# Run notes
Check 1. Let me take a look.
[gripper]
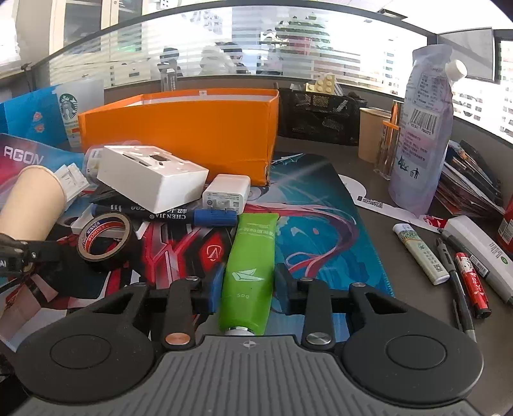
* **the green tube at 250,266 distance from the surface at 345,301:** 2.3 in
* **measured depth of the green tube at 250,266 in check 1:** 5.1 in
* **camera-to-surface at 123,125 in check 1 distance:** 10.8 in
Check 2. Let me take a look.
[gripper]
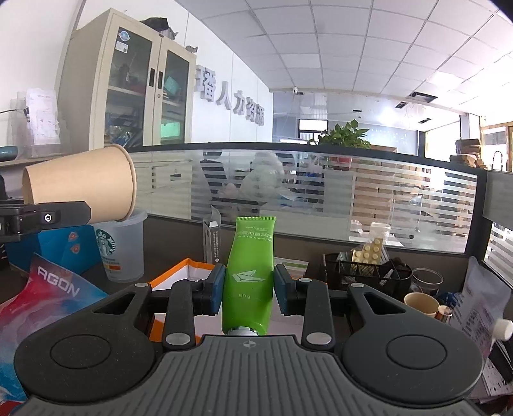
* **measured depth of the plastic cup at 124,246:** 20.7 in
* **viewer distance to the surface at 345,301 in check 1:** 3.3 in
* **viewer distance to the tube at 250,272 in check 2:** 4.7 in
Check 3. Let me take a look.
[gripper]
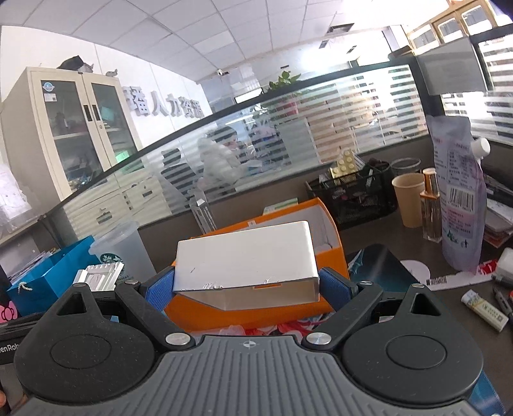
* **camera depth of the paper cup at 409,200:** 14.8 in
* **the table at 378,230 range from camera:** 17.5 in
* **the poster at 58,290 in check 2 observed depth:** 16.9 in
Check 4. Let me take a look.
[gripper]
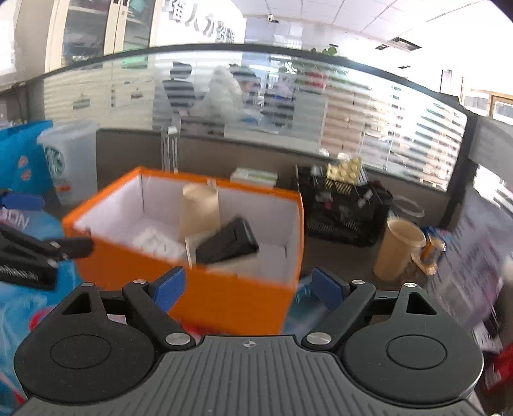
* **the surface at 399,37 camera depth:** 109.7 in
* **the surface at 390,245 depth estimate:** 13.1 in
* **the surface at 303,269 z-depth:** 14.5 in
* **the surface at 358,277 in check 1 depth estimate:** 6.6 in
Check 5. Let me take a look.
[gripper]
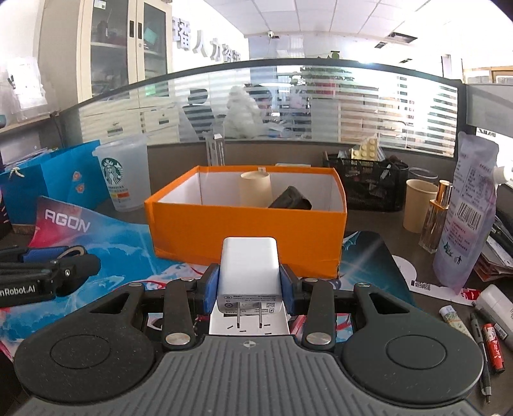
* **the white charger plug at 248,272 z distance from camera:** 4.9 in
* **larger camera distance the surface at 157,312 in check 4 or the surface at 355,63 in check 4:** the surface at 355,63 in check 4
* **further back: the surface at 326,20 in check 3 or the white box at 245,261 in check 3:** the surface at 326,20 in check 3
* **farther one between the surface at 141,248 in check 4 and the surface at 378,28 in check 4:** the surface at 378,28 in check 4
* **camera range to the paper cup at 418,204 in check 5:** 14.6 in
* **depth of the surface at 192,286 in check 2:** 3.6 in
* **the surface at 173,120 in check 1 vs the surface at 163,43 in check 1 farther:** the surface at 163,43 in check 1
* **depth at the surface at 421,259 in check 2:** 18.0 in
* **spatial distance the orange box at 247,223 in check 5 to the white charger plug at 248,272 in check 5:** 7.0 in
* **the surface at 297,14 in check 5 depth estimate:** 114.2 in
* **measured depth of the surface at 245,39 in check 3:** 126.8 in
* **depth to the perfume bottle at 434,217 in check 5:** 12.6 in
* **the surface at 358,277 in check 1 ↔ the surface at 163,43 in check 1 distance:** 27.6 in
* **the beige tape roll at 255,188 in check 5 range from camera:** 16.8 in
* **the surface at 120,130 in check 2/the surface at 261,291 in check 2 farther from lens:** the surface at 120,130 in check 2
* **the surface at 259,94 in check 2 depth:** 157.4 in
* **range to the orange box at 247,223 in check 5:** 11.8 in
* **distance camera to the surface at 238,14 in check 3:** 90.6 in
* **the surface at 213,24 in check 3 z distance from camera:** 94.5 in
